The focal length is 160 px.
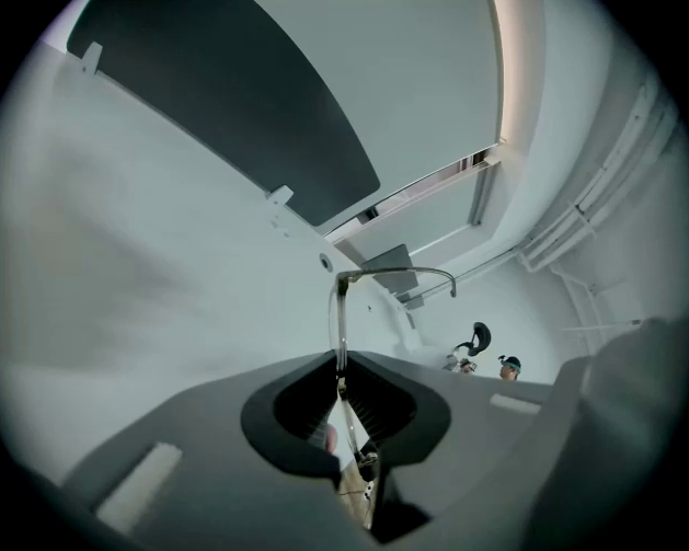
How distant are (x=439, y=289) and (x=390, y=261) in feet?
6.577

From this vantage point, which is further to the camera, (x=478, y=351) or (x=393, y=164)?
(x=478, y=351)

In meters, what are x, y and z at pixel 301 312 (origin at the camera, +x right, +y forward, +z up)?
(-0.083, 0.311, -0.073)

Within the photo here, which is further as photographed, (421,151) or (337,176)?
(421,151)

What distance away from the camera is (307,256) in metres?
0.422

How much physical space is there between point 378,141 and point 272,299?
1.904 ft

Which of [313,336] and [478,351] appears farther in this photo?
[478,351]

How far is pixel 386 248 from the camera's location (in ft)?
3.974

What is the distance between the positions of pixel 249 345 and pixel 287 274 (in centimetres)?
16.5

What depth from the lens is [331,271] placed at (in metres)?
0.515

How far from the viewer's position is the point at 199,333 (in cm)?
14.0

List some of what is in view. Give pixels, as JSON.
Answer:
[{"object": "glasses", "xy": [341, 314]}]

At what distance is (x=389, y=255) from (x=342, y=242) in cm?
32.9

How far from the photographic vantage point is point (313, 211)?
446 mm

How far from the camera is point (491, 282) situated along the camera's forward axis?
6.797 ft

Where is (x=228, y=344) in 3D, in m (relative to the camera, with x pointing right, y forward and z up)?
(-0.138, 0.165, -0.083)

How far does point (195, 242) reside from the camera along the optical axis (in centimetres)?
17.2

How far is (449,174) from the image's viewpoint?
763mm
